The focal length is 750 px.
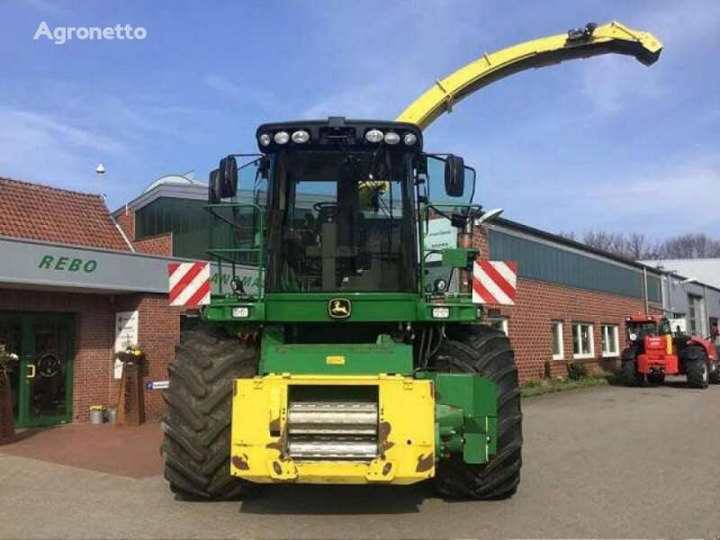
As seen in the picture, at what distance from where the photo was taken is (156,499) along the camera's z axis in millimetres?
7086

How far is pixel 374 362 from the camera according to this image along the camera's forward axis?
6090mm

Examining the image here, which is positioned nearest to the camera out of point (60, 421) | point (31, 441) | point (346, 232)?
point (346, 232)

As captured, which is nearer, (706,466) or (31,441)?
(706,466)

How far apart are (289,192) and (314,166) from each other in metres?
0.33

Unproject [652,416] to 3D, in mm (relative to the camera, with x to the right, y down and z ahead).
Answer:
(6053, 3022, 15500)

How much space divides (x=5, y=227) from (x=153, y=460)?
8721 millimetres

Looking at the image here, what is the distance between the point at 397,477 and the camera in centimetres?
563

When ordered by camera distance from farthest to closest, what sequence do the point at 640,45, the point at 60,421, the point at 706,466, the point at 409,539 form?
1. the point at 640,45
2. the point at 60,421
3. the point at 706,466
4. the point at 409,539

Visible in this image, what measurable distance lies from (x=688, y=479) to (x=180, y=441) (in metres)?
5.58

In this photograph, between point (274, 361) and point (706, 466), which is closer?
point (274, 361)

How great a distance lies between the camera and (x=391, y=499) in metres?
6.95

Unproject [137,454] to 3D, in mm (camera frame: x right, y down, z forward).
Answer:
(-3032, 2517, 10211)

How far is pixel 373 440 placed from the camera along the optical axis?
230 inches

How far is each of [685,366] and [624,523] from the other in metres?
19.8

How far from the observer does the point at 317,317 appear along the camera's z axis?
259 inches

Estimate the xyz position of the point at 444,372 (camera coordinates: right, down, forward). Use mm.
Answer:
(763, 926, 6801)

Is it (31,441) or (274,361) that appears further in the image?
(31,441)

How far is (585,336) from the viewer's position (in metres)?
28.3

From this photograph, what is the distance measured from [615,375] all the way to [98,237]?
748 inches

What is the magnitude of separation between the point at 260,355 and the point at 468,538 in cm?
240

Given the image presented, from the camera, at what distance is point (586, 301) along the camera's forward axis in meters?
28.2

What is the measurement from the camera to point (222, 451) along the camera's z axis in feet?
20.6
